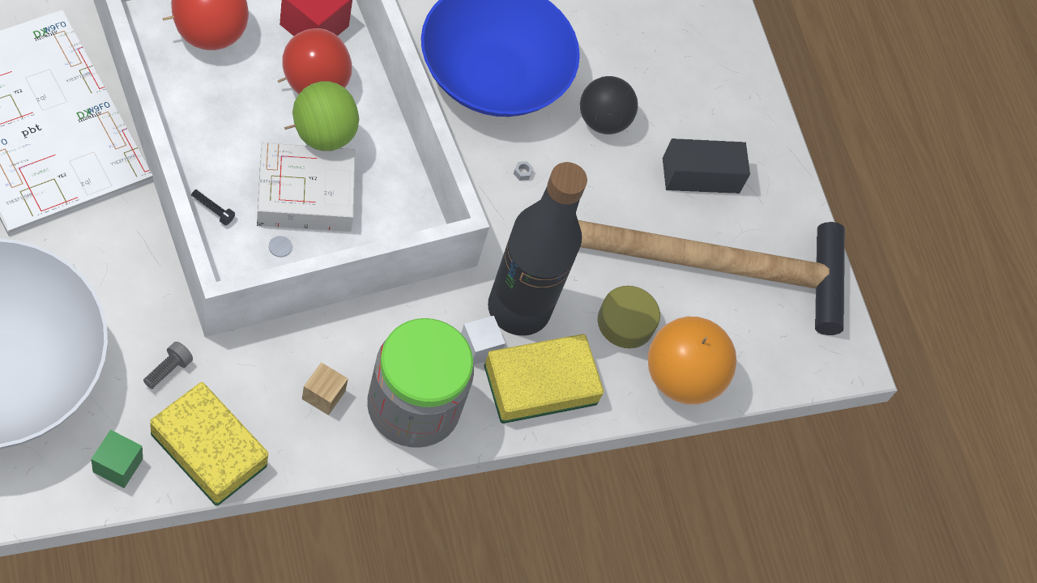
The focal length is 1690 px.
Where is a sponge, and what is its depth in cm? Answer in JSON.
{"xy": [543, 378], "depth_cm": 150.1}
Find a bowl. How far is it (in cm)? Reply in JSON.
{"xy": [501, 53], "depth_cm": 168.6}
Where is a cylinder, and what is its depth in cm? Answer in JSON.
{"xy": [629, 317], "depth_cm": 155.1}
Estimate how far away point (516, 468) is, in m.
2.479
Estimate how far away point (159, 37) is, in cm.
162.7
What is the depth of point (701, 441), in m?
2.551
